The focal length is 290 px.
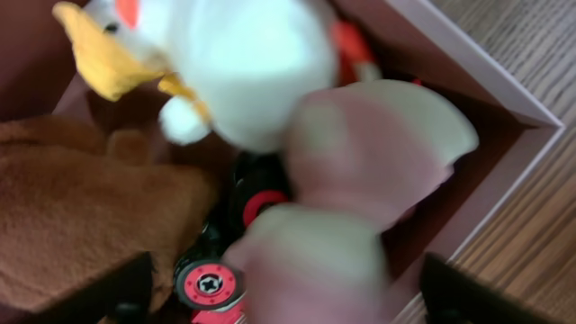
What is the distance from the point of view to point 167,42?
11.5 cm

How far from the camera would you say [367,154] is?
97 mm

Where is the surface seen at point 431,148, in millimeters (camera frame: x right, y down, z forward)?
(46, -5, 95)

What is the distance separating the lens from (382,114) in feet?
0.314

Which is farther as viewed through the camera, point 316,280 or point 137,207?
point 137,207

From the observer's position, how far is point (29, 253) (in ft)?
0.351

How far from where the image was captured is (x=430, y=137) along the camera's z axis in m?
0.095

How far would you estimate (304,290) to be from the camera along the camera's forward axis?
87 mm

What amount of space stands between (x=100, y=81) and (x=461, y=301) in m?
0.158

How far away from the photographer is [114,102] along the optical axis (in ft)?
0.570

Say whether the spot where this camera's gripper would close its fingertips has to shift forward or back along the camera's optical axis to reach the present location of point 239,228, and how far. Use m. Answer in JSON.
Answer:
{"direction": "forward", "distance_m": 0.029}

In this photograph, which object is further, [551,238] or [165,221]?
[551,238]

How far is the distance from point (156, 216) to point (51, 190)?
39mm

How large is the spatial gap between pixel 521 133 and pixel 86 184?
0.167 m

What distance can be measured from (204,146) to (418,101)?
126 mm

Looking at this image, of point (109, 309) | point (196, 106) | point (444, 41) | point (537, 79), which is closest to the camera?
point (109, 309)

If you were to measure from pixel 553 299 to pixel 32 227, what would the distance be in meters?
0.309

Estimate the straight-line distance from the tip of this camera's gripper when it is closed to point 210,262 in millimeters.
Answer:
46

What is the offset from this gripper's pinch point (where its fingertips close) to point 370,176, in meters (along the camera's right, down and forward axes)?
(0.028, -0.029, 0.001)

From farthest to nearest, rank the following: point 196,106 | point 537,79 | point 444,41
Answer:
point 537,79
point 196,106
point 444,41

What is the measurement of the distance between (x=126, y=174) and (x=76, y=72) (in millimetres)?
92

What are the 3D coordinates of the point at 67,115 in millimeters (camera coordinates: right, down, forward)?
(-134, -29, 175)

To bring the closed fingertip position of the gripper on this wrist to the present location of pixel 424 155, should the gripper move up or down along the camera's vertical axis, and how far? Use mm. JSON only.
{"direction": "up", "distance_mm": 36}

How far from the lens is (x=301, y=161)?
0.103 metres

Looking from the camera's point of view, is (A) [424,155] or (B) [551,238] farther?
(B) [551,238]

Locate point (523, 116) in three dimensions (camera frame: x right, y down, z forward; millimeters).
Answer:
(83, -16, 103)

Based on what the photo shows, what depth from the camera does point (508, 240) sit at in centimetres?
19.7
